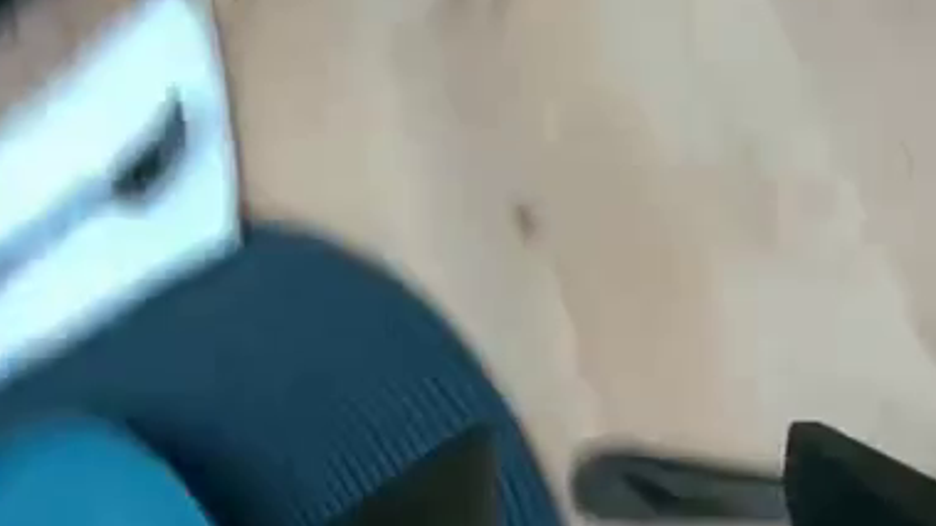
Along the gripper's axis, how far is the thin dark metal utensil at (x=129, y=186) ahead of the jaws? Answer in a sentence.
For the fingertips to be even with the thin dark metal utensil at (x=129, y=186), the arm must advance 26.2cm.
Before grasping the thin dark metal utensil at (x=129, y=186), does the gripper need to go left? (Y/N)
Y
